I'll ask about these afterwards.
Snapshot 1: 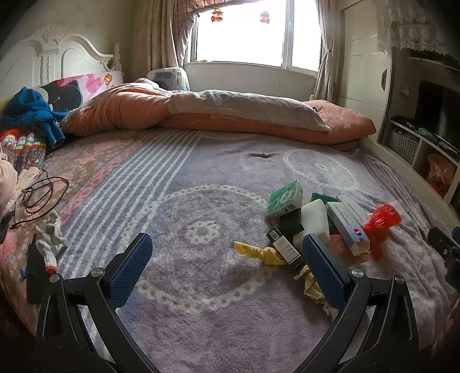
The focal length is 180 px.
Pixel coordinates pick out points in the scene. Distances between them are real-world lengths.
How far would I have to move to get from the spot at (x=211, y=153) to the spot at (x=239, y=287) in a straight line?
around 43.1cm
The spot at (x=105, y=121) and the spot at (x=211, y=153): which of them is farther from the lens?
the spot at (x=105, y=121)
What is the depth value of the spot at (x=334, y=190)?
around 41.7cm
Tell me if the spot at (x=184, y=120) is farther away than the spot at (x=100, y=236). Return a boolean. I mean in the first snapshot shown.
true
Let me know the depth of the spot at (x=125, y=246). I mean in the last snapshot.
around 23.9cm
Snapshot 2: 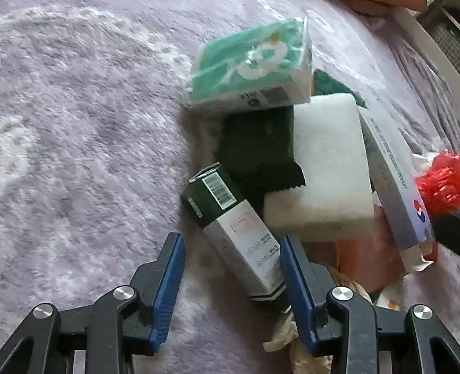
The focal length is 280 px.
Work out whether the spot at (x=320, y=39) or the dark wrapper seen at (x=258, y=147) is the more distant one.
the spot at (x=320, y=39)
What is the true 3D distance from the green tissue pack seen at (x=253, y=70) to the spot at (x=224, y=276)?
around 10.6cm
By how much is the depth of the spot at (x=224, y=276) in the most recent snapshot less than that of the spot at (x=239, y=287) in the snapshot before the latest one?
7.3cm
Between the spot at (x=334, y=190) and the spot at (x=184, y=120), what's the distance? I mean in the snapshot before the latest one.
around 64.3cm
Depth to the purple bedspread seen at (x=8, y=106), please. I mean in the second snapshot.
around 11.3cm
